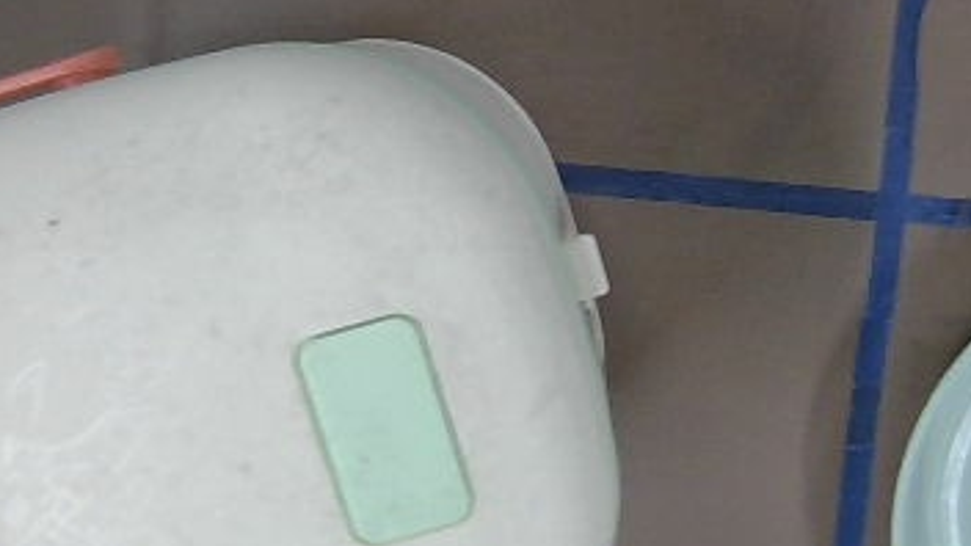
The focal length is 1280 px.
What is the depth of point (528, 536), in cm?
26.2
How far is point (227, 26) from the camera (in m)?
0.428
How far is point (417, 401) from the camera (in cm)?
25.4
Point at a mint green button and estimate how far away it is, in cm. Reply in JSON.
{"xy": [384, 423], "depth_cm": 25.4}
